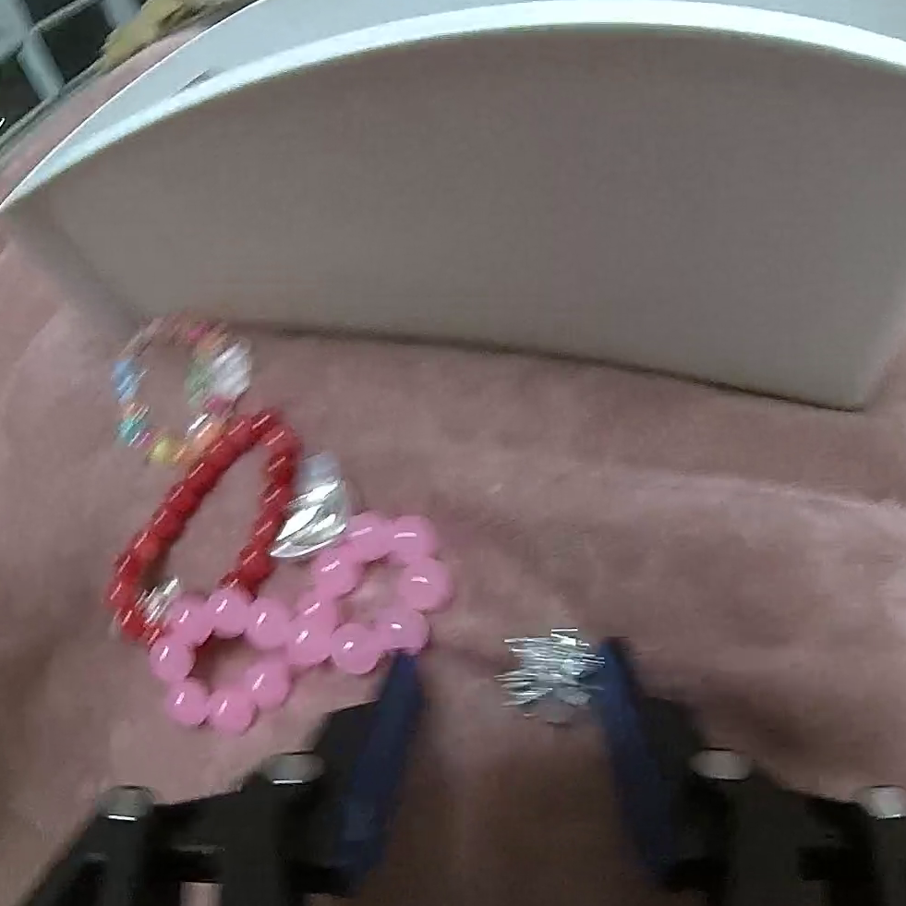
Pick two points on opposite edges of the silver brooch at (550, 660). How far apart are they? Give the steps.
True size ~ 1.8 cm
Edges: (535, 714), (559, 629)
Size in pixels = sqrt((559 - 535)**2 + (714 - 629)**2) = 88 px
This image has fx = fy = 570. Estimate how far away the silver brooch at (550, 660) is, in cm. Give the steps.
Distance = focal length * true size / size in pixels = 570 * 1.8 / 88 = 11.7 cm
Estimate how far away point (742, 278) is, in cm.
10.1
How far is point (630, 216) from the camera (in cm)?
9.7
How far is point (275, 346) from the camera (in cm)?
17.5
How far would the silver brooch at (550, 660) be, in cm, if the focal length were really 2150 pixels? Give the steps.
Distance = focal length * true size / size in pixels = 2150 * 1.8 / 88 = 44.0 cm
